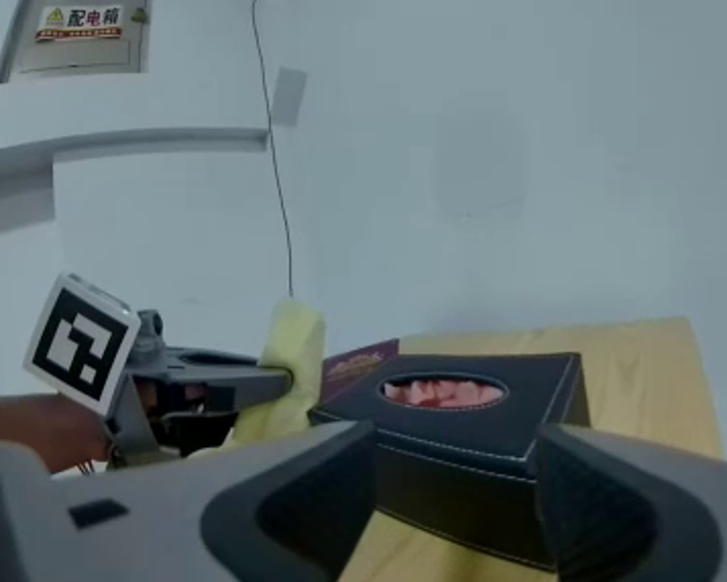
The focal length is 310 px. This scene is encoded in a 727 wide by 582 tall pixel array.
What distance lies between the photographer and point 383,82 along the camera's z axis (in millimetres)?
704

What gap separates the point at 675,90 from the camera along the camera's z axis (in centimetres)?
25.3

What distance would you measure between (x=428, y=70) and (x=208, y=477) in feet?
2.571

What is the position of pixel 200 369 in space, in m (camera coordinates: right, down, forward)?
(-0.126, 0.059, 0.234)

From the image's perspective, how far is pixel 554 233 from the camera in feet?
1.564

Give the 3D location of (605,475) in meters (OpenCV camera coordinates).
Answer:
(0.055, 0.047, 0.053)

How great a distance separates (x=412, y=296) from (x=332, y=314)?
14.69 inches

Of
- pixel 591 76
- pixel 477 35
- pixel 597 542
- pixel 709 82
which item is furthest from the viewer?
pixel 477 35

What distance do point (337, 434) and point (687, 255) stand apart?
0.552 meters

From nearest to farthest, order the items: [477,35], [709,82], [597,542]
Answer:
[597,542] → [709,82] → [477,35]

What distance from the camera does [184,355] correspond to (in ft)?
0.846

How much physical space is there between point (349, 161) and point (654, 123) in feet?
2.458

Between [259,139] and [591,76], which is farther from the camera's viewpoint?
[259,139]

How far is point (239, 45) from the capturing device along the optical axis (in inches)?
35.91

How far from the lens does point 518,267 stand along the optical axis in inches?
21.64

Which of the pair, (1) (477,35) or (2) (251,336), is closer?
(1) (477,35)

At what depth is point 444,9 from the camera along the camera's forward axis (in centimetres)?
52.4

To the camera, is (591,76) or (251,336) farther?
(251,336)

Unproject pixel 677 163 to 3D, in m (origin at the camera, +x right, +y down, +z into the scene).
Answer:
(0.462, -0.197, 0.285)

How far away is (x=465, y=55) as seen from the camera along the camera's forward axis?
522 mm

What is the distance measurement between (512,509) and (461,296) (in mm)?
572

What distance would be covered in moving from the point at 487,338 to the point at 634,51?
0.585 m

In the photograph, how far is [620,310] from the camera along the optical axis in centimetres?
40.9
